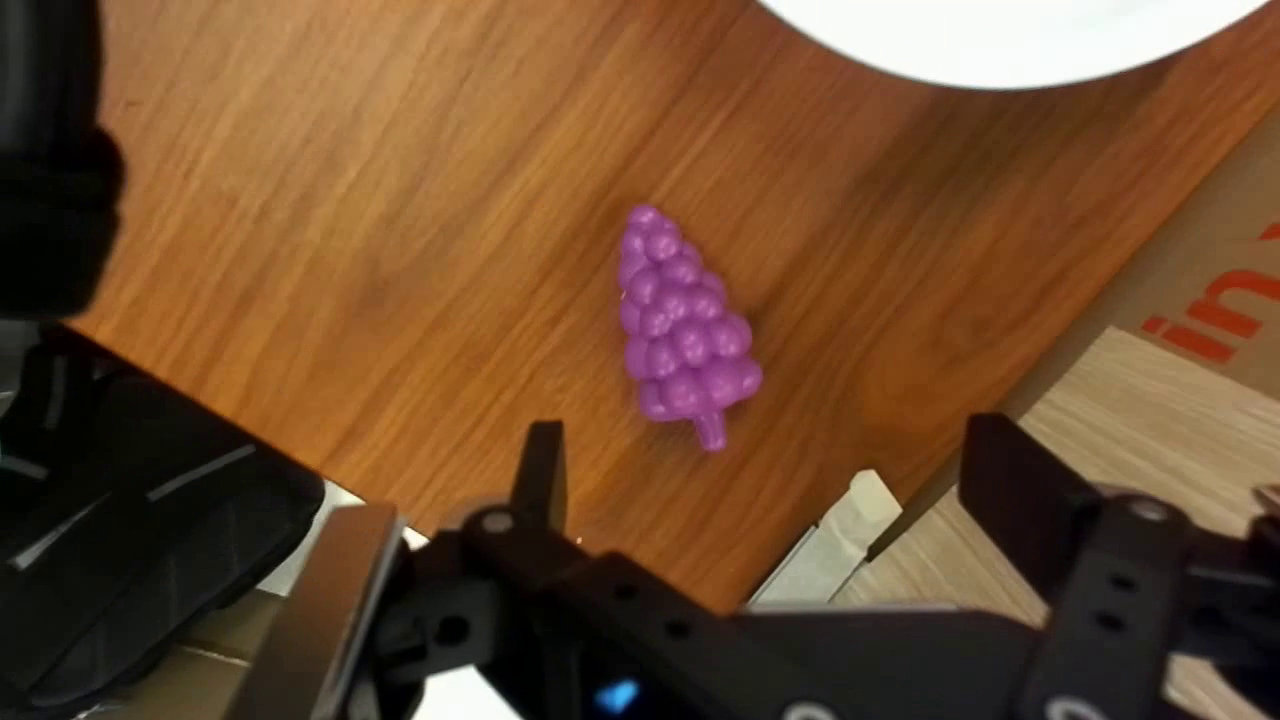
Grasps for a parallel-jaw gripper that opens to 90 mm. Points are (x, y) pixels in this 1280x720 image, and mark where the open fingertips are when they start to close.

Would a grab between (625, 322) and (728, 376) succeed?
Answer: No

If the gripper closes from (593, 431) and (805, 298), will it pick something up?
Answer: Yes

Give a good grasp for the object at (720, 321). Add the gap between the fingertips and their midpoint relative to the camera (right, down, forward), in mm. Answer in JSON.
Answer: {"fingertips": [[593, 363], [764, 291]], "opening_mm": 64, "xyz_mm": [12, -12, 255]}

